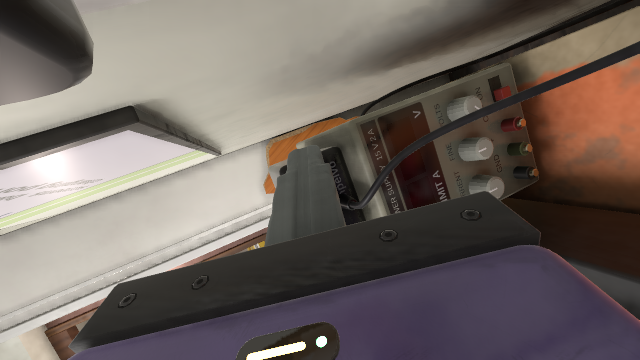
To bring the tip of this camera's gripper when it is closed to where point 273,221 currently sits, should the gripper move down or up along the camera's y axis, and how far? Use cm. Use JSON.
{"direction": "down", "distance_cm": 2.8}

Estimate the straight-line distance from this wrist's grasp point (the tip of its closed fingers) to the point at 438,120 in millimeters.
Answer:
96

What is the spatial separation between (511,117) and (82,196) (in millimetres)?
656

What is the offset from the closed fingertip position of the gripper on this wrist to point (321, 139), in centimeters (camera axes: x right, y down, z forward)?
(1.0, -2.5, 5.6)

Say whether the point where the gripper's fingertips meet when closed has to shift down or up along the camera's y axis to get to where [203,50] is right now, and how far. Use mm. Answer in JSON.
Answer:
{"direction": "up", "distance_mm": 57}

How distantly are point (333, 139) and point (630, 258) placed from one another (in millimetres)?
179

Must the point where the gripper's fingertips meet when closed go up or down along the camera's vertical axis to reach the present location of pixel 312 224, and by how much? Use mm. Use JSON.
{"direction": "down", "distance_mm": 28}

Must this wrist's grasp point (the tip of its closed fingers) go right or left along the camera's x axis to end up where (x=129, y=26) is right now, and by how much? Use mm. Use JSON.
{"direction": "left", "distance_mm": 63}

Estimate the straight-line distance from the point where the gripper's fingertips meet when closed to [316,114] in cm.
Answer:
61.7

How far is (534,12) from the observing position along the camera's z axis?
1.390 ft

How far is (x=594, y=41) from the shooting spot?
16.2 cm

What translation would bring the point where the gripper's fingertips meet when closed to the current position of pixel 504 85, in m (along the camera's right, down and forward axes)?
(0.146, -0.059, 0.017)

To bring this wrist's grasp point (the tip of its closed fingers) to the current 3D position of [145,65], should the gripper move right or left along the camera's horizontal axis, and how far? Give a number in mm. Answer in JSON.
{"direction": "left", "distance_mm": 79}

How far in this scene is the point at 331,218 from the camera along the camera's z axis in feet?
0.326

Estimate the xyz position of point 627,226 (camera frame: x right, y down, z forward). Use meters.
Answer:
(0.181, 0.027, 0.159)

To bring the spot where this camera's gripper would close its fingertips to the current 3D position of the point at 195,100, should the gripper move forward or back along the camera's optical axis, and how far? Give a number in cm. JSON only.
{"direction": "forward", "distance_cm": 3.8}

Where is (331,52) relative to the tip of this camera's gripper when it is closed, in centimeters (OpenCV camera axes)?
(1.8, -9.8, 4.6)

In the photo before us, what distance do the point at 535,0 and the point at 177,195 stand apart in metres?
1.033

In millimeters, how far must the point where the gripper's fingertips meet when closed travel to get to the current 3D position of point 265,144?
879

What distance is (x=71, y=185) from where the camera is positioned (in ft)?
1.087
